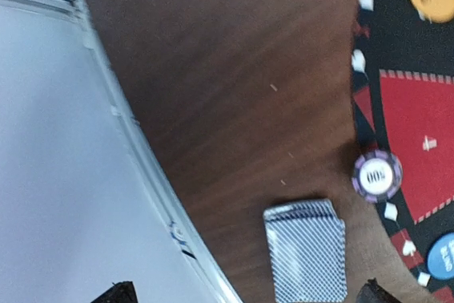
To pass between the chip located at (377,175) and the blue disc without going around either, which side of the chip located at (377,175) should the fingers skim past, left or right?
right
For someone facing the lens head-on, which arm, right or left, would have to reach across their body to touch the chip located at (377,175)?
right
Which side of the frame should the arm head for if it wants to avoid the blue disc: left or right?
left
